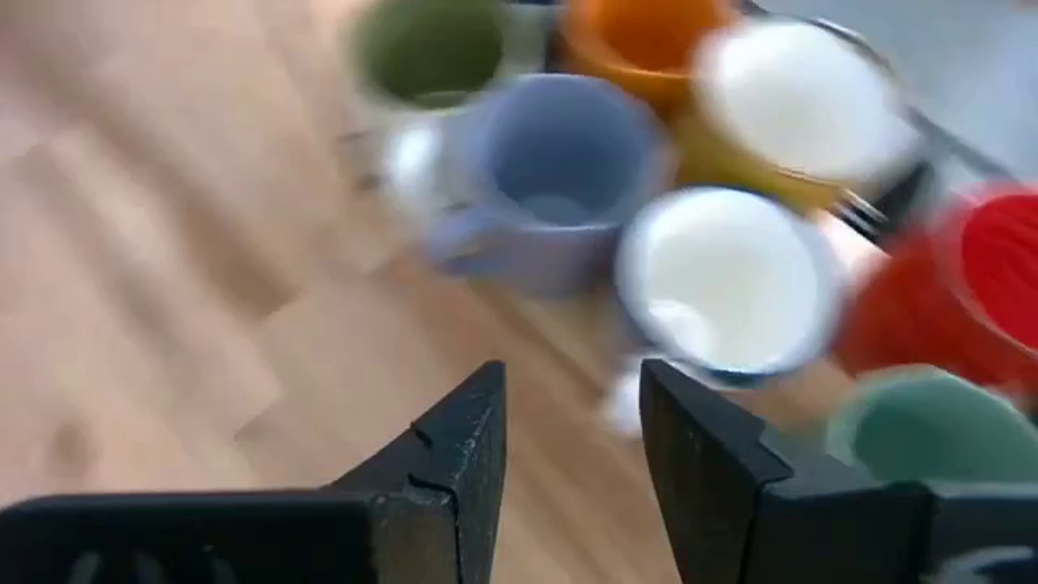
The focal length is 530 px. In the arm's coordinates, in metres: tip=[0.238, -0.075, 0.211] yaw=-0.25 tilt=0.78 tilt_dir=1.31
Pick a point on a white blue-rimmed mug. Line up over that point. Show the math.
White blue-rimmed mug: at (730, 281)
Going straight down, the gripper lands at: (542, 476)
Gap right in the image ~ 0.069 m
Gap up in the image ~ 0.060 m
Image right, in the arm's axes = (cos(yaw), sin(yaw)) = (cos(-0.25), sin(-0.25)) = (0.969, -0.247)
Image up, in the arm's axes = (-sin(yaw), cos(yaw)) = (0.247, 0.969)
Move = gap right * image right + gap up * image up = 0.069 * (0.969, -0.247) + 0.060 * (0.247, 0.969) = (0.082, 0.041) m
Target = tip + move = (0.238, -0.075) + (0.082, 0.041) = (0.320, -0.034) m
Distance to move = sqrt(0.082**2 + 0.041**2) = 0.092 m
Already lined up (within 0.02 m)? 0.092 >= 0.02, so no
